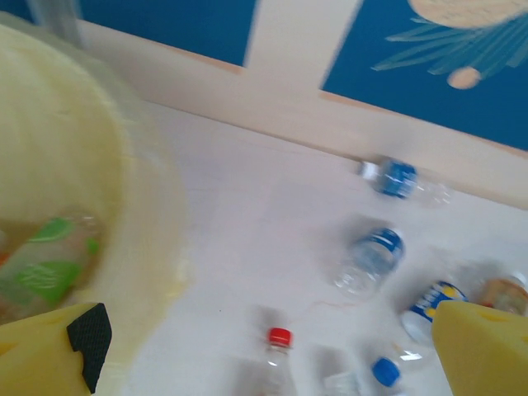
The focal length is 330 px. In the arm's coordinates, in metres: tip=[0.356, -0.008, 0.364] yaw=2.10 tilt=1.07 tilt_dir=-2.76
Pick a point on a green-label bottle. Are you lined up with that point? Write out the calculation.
Green-label bottle: at (45, 267)
Spot straight below the gripper: (195, 394)
Gap right in the image ≈ -0.155 m
Gap up in the image ≈ 0.092 m
Image right, in the arm's axes = (cos(yaw), sin(yaw)) = (cos(2.10), sin(2.10)) = (-0.505, 0.863)
Image up, in the arm's axes = (-sin(yaw), cos(yaw)) = (-0.863, -0.505)
Move = gap right × image right + gap up × image up = -0.155 × (-0.505, 0.863) + 0.092 × (-0.863, -0.505) = (-0.001, -0.180) m
New position = tip + move = (0.356, -0.008) + (-0.001, -0.180) = (0.355, -0.188) m
Length of the move = √((-0.001)² + (-0.180)²) = 0.180 m
Lined up (within 0.02 m)? 0.180 ≥ 0.02, so no
